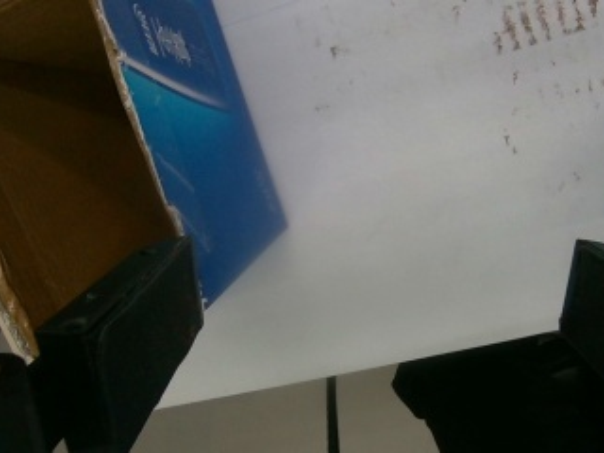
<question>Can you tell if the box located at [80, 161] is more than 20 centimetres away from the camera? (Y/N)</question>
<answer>Y.</answer>
